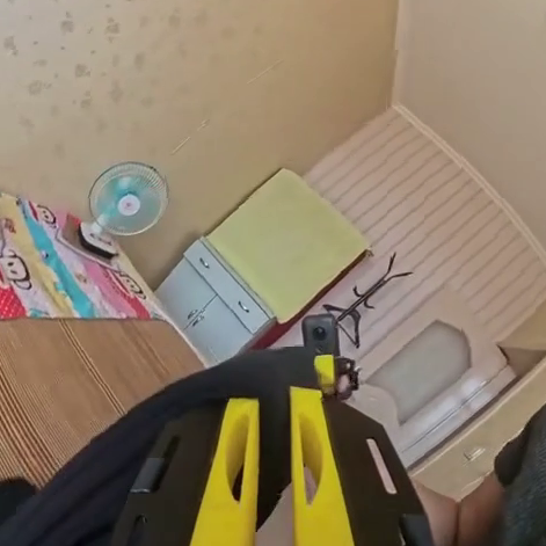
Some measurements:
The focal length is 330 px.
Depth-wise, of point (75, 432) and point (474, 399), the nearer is point (75, 432).
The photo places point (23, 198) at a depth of 1.1 metres.
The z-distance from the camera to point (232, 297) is 2.1 metres.
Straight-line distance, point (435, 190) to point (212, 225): 1.7 metres.
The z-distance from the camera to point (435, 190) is 2.4 metres.
